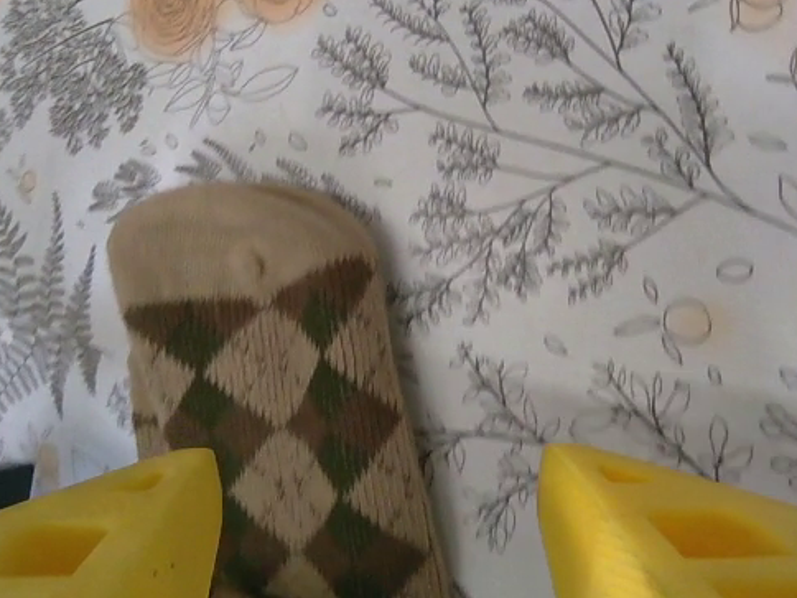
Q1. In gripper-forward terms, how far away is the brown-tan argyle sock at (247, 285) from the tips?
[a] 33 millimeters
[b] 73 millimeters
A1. b

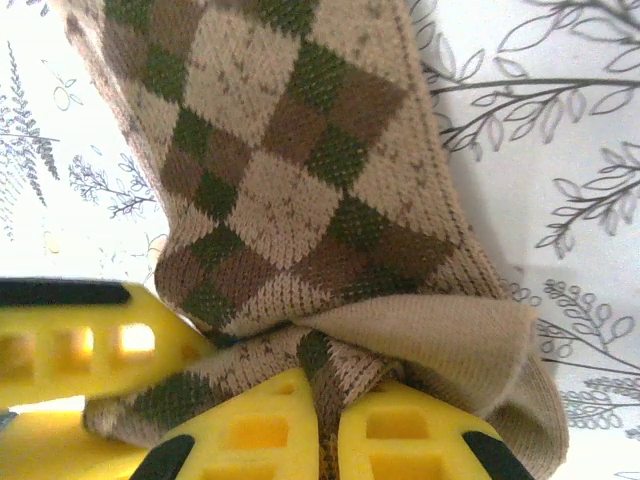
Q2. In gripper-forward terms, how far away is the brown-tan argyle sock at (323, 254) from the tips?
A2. 7 millimeters

